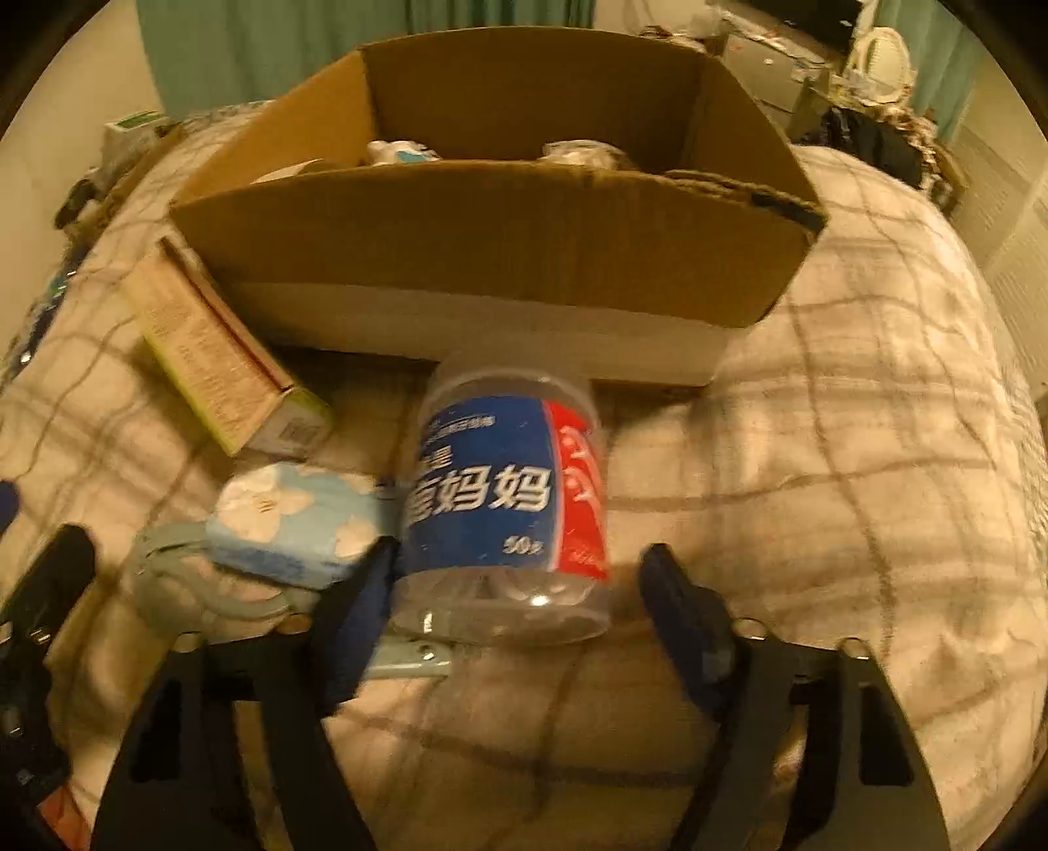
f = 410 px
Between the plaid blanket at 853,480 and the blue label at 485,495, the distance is 5 in.
